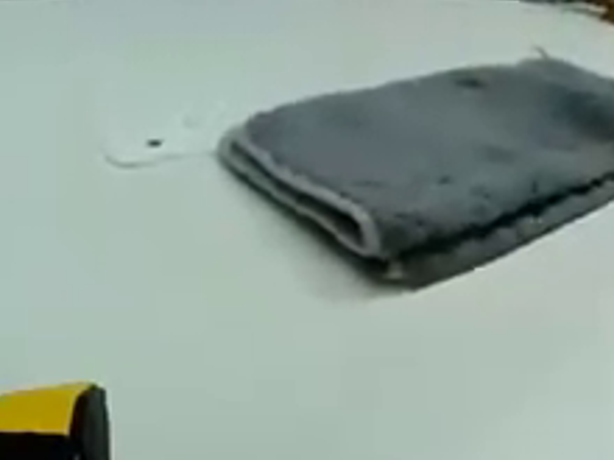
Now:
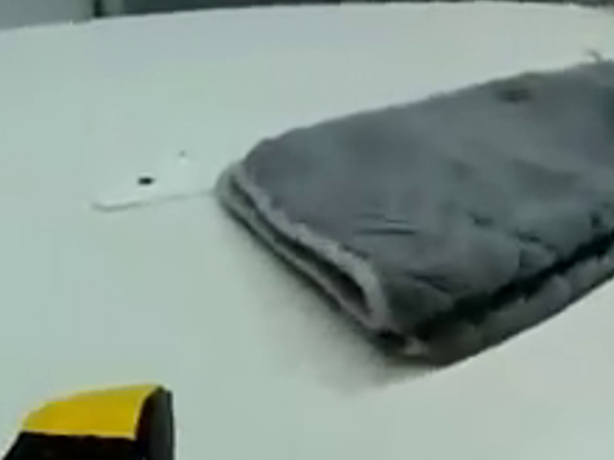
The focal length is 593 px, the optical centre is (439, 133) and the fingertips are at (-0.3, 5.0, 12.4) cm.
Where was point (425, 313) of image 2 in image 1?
[406, 244]
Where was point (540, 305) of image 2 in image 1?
[491, 247]
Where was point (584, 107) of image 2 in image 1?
[530, 98]
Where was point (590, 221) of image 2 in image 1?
[530, 188]
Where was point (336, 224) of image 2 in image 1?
[332, 176]
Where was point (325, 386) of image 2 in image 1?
[319, 300]
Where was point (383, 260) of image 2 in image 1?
[372, 204]
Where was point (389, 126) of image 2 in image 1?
[368, 104]
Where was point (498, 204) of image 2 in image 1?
[457, 169]
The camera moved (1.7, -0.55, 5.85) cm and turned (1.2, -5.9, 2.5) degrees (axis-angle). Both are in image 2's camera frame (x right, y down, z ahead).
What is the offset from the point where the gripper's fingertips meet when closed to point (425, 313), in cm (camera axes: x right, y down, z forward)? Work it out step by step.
Match in image 1: (406, 244)
Lens distortion: too large to triangulate
Depth by eye ≈ 17.8 cm
Right of the camera ≈ -0.4 cm
Down from the camera ≈ 5.6 cm
Offset = (right, down, depth) - fingertips = (-0.4, 5.6, 17.8) - (-0.3, 5.0, 12.4) = (-0.1, 0.6, 5.4) cm
If I closed now, would that point be between the fingertips? no
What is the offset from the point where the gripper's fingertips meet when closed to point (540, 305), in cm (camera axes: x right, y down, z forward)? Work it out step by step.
Match in image 1: (491, 247)
Lens distortion: too large to triangulate
Depth by eye ≈ 20.5 cm
Right of the camera ≈ 3.6 cm
Down from the camera ≈ 6.2 cm
Offset = (right, down, depth) - fingertips = (3.6, 6.2, 20.5) - (-0.3, 5.0, 12.4) = (3.9, 1.2, 8.1) cm
If I closed now, would that point be between the fingertips? no
